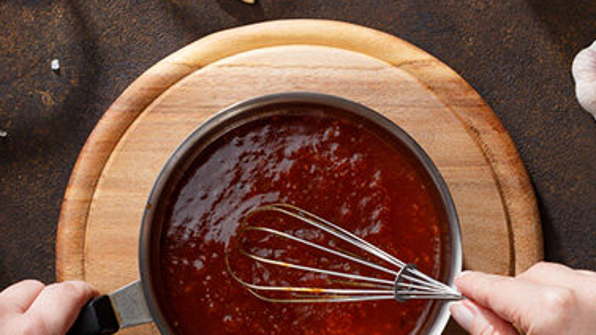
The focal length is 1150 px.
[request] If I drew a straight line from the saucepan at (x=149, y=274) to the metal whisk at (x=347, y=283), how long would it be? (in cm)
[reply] 10.1 cm
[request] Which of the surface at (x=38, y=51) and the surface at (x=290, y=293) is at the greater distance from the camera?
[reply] the surface at (x=38, y=51)
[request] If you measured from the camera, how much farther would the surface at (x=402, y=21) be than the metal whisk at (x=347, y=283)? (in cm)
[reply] 10.2 cm
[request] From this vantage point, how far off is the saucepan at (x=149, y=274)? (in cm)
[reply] 58.3 cm
